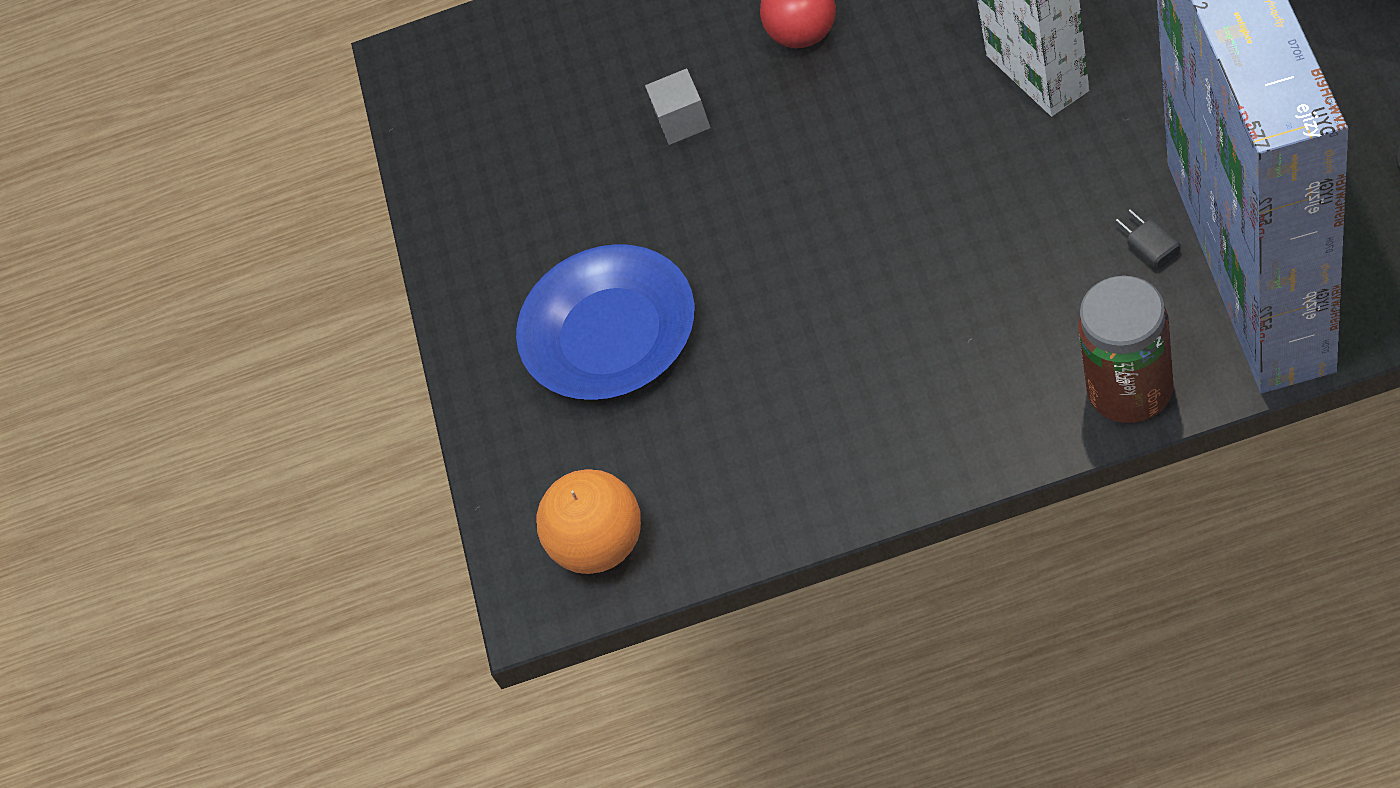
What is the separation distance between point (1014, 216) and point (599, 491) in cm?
40.3

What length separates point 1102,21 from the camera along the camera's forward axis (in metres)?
1.807

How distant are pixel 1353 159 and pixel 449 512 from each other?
4.384 ft

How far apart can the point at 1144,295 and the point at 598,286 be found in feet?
1.503

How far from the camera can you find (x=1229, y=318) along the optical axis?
5.372 ft

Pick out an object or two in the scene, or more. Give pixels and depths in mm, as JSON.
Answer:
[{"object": "plate", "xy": [605, 322], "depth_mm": 1754}, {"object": "jar", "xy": [1126, 349], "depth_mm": 1524}]

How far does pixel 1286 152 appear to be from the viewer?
1362 mm

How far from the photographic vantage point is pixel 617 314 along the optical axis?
175.6 centimetres

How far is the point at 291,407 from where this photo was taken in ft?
9.302

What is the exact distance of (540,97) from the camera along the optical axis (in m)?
1.897

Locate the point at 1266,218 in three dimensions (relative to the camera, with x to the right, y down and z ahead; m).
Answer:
(0.364, -0.113, 1.417)

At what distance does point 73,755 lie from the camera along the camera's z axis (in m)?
2.639

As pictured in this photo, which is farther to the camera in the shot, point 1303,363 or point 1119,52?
point 1119,52

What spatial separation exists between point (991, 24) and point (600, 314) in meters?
0.389

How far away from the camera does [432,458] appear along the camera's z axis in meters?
2.747

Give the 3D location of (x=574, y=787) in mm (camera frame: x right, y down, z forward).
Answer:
(-141, 442, 2475)

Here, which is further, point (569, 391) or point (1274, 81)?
point (569, 391)

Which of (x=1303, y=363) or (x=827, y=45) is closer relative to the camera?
(x=1303, y=363)
